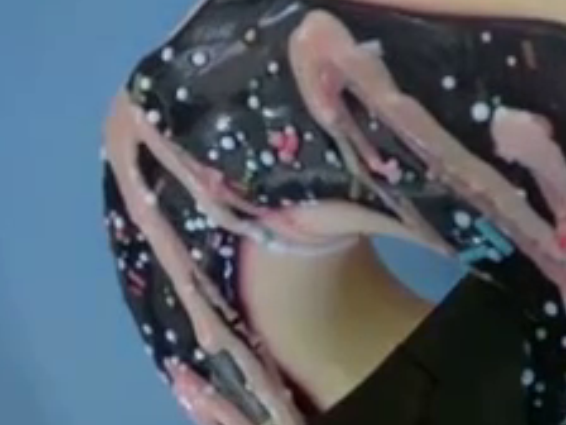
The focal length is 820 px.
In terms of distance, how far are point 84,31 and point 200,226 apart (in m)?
0.076

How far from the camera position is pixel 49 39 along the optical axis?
0.565 feet

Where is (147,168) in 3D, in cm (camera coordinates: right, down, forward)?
(-1.6, -0.6, 11.0)

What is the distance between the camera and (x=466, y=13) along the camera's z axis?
8.6 centimetres

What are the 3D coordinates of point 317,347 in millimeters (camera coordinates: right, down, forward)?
(5, 17, 108)

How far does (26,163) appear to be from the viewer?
0.186 meters

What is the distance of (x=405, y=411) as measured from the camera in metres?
0.065

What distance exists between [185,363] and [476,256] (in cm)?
4.6

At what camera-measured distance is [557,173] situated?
8.2 cm

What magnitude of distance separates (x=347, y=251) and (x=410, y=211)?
0.018 meters

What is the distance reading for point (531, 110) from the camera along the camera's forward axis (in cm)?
8.2

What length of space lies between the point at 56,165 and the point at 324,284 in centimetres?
9.3

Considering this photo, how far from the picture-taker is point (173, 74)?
0.345 feet

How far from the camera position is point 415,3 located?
0.291ft

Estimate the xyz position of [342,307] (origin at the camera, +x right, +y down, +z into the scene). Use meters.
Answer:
(0.008, 0.012, 0.108)

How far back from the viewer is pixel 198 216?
4.25 inches

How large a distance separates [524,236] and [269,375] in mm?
41

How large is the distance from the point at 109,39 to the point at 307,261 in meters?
0.081
